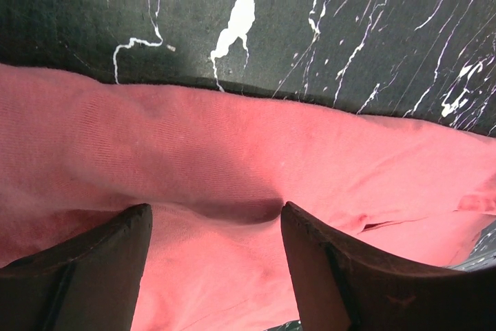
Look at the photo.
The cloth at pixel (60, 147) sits 7.5 cm from the gripper's fingertips.
